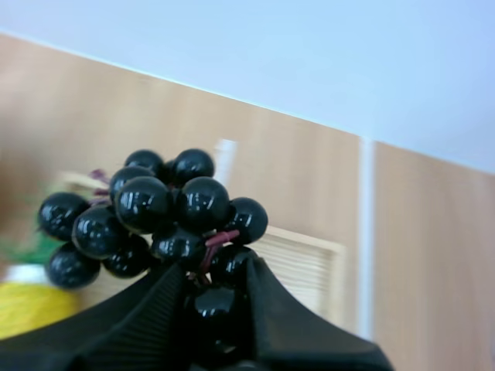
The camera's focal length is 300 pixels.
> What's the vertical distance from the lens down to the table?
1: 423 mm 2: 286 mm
2: 286 mm
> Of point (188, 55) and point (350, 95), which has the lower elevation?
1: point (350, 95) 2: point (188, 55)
2: point (188, 55)
